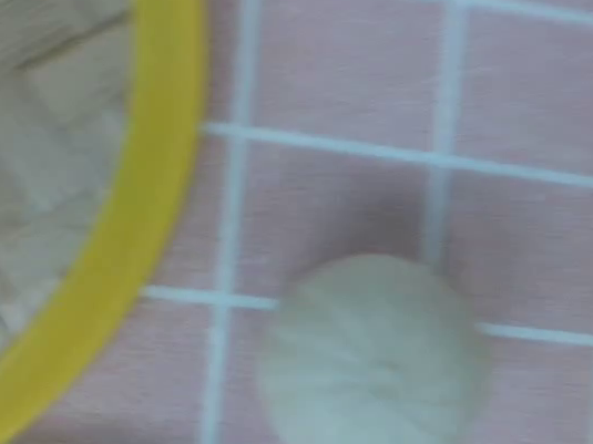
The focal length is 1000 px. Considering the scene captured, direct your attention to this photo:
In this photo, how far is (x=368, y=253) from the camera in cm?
23.6

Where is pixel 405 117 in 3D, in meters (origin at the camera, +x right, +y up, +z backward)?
(0.026, 0.025, -0.237)

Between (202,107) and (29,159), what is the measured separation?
0.04m

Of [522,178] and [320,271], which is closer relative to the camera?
[320,271]

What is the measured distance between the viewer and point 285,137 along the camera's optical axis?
23.5 cm

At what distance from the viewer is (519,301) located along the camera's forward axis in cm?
23.8

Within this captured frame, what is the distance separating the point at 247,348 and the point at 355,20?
0.08 metres

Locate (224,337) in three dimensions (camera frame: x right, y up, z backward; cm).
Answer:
(-1.7, -2.7, -23.4)

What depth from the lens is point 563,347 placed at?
0.782ft

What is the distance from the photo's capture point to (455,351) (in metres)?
0.20

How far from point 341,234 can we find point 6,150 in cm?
7.5

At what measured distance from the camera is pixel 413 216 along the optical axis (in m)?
0.24

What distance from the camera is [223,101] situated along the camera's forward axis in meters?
0.23

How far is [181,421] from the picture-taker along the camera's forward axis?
0.765ft

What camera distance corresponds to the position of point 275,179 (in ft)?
0.77

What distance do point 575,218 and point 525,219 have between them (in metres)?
0.01

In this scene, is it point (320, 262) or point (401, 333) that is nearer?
point (401, 333)

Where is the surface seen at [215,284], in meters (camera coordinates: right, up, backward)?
(-0.019, -0.014, -0.234)

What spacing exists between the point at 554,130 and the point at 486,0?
35mm

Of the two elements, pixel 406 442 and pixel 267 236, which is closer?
pixel 406 442

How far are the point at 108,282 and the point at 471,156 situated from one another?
0.09 m
